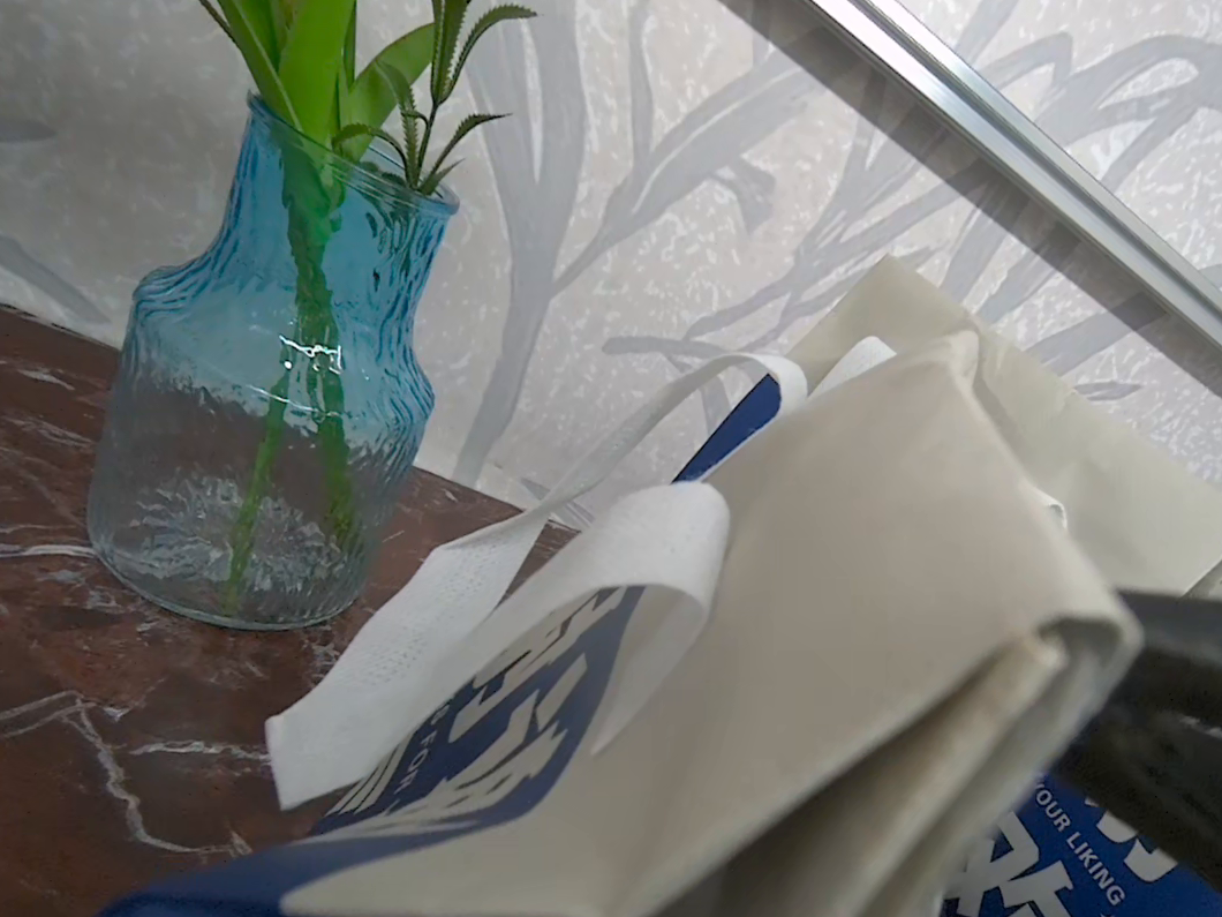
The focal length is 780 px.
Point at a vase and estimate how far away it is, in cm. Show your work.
Pixel: (269, 411)
Edge pixels: (180, 612), (359, 160)
Size in the image = √((359 − 180)² + (612 − 160)²) = 486 px
Actual size ≈ 19.5 cm
Depth = focal length × actual size ÷ size in the image = 780 × 19.5 ÷ 486 = 31.3 cm
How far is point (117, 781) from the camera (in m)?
0.268
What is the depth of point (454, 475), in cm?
60.7
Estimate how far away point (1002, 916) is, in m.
0.365
